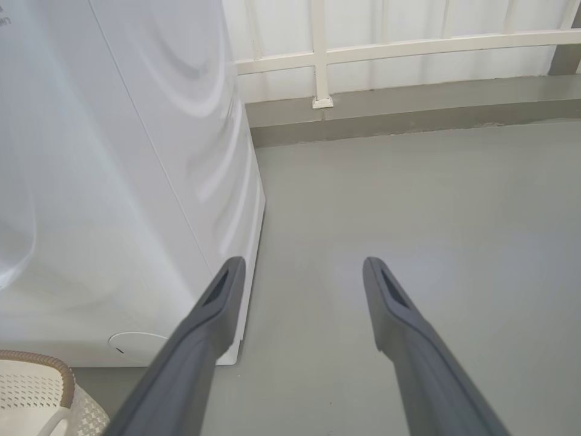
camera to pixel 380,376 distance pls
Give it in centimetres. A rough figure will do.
The depth is 40 centimetres.
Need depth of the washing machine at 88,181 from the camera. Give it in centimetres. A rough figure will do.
Roughly 22 centimetres from the viewpoint.
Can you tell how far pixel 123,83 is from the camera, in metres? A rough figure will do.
Approximately 0.22 metres.
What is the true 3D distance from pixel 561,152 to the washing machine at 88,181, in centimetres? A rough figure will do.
Estimated: 100 centimetres.
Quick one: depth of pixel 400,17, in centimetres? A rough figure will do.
That's 82 centimetres.
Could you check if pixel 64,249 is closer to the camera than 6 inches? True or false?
False
